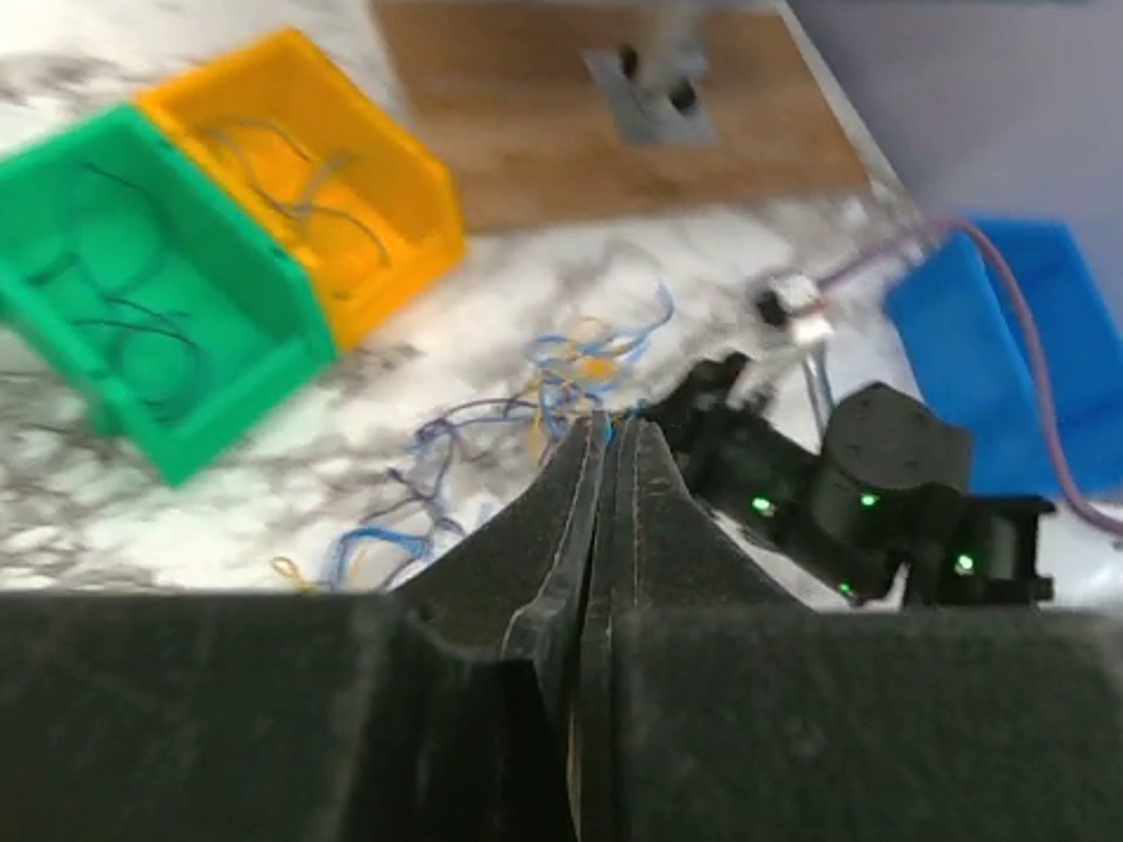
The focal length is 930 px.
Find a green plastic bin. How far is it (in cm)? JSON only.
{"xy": [97, 244], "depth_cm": 54.4}
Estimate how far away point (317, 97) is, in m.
0.602
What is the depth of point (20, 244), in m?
0.500
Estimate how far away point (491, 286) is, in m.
0.665
